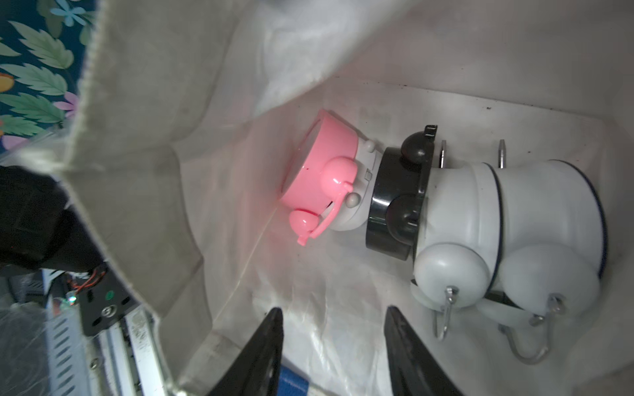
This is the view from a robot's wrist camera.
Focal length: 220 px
Robot, how far are your fingertips from the pink alarm clock @ <319, 172>? In cm, please.
Answer: 11.8
